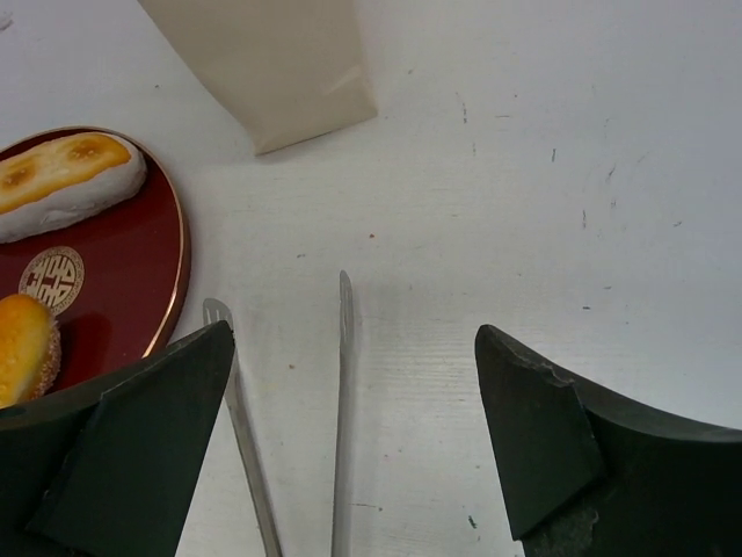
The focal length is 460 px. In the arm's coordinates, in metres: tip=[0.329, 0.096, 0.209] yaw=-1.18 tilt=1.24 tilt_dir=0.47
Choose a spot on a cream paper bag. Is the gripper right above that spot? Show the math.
Cream paper bag: pixel (282, 64)
Where the gripper would land: (419, 396)
Offset right in the picture ≈ -0.079 m
Offset up in the picture ≈ 0.222 m
Picture right, in the arm's axes = (cos(yaw), sin(yaw)) = (cos(-1.18), sin(-1.18)) = (0.381, -0.925)
Picture up, in the arm's axes = (-sin(yaw), cos(yaw)) = (0.925, 0.381)
Move = offset right · picture right + offset up · picture up = -0.079 · (0.381, -0.925) + 0.222 · (0.925, 0.381) = (0.175, 0.158) m
Goal = tip + move = (0.329, 0.096) + (0.175, 0.158) = (0.504, 0.254) m
Length of the move = √(0.175² + 0.158²) = 0.236 m
Lined up (within 0.02 m)? 0.236 ≥ 0.02, so no
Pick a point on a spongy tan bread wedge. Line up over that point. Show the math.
Spongy tan bread wedge: pixel (67, 179)
Where the gripper would land: (419, 396)
Offset right in the picture ≈ -0.295 m
Offset up in the picture ≈ 0.182 m
Picture right, in the arm's axes = (cos(yaw), sin(yaw)) = (cos(-1.18), sin(-1.18)) = (0.381, -0.925)
Picture up, in the arm's axes = (-sin(yaw), cos(yaw)) = (0.925, 0.381)
Move = offset right · picture right + offset up · picture up = -0.295 · (0.381, -0.925) + 0.182 · (0.925, 0.381) = (0.056, 0.342) m
Goal = tip + move = (0.329, 0.096) + (0.056, 0.342) = (0.385, 0.438) m
Length of the move = √(0.056² + 0.342²) = 0.347 m
Lined up to begin with (within 0.02 m)? 0.347 ≥ 0.02, so no
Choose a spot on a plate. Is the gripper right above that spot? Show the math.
Plate: pixel (111, 273)
Where the gripper would land: (419, 396)
Offset right in the picture ≈ -0.273 m
Offset up in the picture ≈ 0.110 m
Picture right, in the arm's axes = (cos(yaw), sin(yaw)) = (cos(-1.18), sin(-1.18)) = (0.381, -0.925)
Picture up, in the arm's axes = (-sin(yaw), cos(yaw)) = (0.925, 0.381)
Move = offset right · picture right + offset up · picture up = -0.273 · (0.381, -0.925) + 0.110 · (0.925, 0.381) = (-0.002, 0.294) m
Goal = tip + move = (0.329, 0.096) + (-0.002, 0.294) = (0.327, 0.390) m
Length of the move = √((-0.002)² + 0.294²) = 0.294 m
Lined up (within 0.02 m)? 0.294 ≥ 0.02, so no
